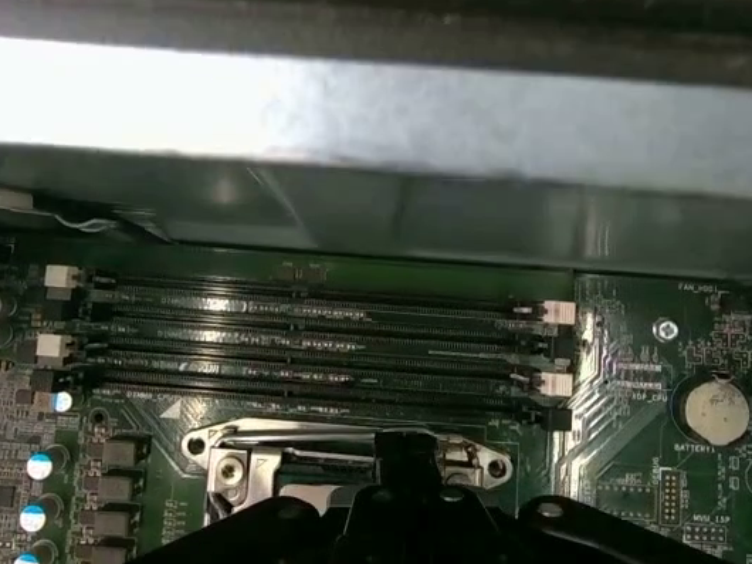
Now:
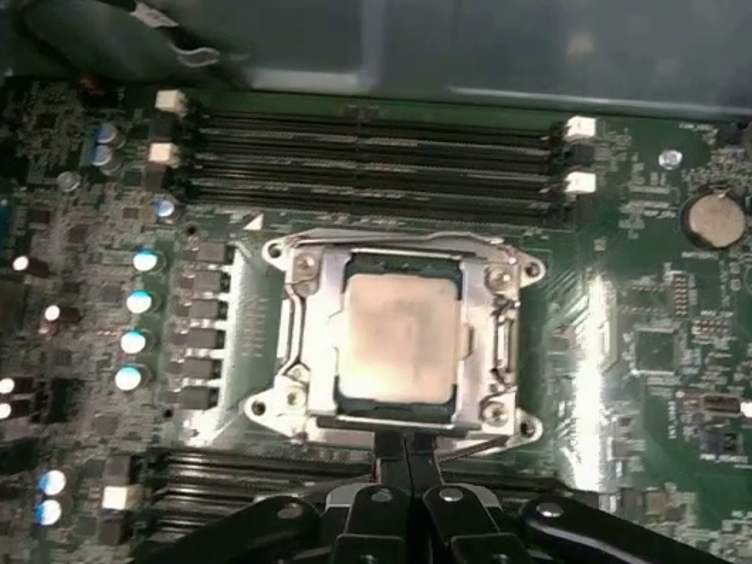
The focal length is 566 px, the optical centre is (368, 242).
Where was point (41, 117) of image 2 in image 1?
out of view
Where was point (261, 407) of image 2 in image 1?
out of view
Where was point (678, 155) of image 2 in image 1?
[675, 327]
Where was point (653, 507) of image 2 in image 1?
out of view
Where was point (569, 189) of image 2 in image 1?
[541, 391]
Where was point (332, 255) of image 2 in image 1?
[262, 455]
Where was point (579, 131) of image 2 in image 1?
[556, 319]
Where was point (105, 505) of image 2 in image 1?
out of view
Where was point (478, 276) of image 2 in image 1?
hidden
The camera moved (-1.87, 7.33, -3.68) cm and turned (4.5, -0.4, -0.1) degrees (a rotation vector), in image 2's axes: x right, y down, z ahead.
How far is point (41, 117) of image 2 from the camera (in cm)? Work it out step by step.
Match in image 1: out of view, so can't triangulate
Depth ≈ 21.7 cm
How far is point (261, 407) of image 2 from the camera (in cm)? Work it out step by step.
Match in image 1: out of view, so can't triangulate
Depth ≈ 19.5 cm
